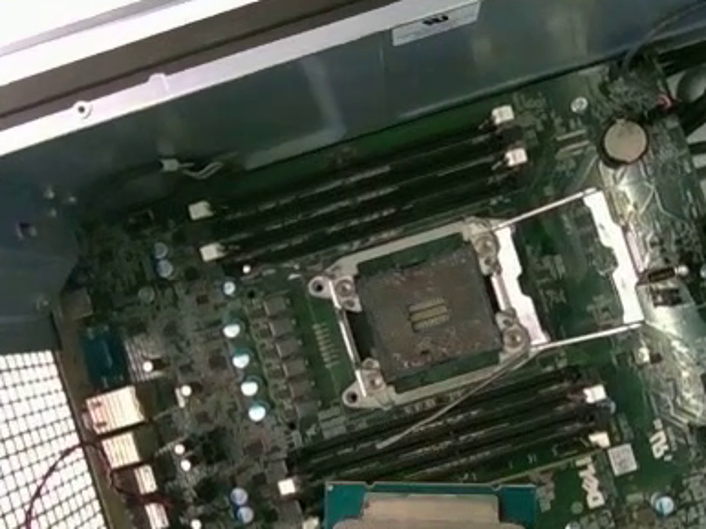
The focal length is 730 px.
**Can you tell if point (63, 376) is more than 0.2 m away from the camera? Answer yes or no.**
yes

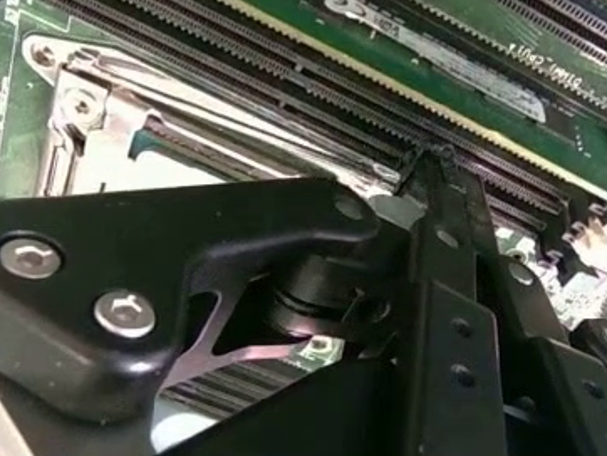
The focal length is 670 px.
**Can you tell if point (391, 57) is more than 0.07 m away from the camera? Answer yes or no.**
yes

